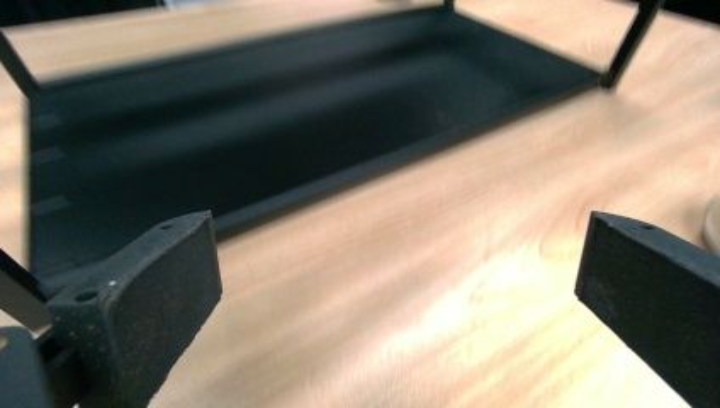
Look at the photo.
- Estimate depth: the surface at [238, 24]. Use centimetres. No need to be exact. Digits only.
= 38
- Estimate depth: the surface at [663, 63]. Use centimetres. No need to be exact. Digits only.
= 32
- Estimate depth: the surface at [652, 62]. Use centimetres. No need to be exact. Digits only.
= 32
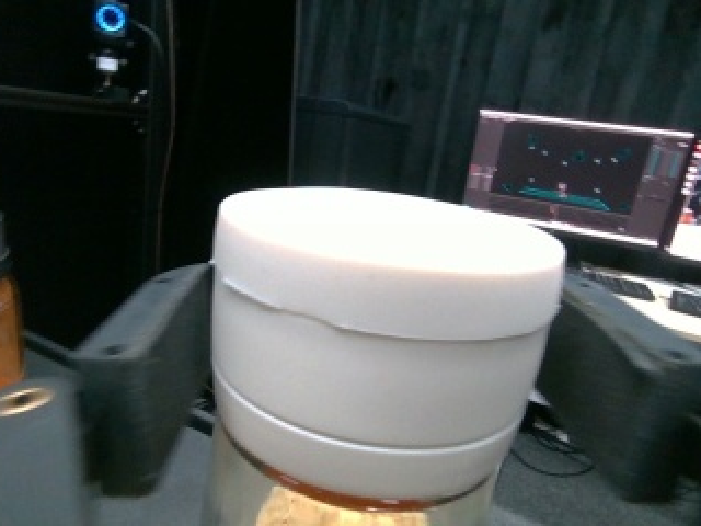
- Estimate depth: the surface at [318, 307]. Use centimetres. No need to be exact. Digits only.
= 7
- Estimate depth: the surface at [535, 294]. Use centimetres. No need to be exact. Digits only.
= 7
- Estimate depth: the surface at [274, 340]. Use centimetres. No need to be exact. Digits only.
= 7
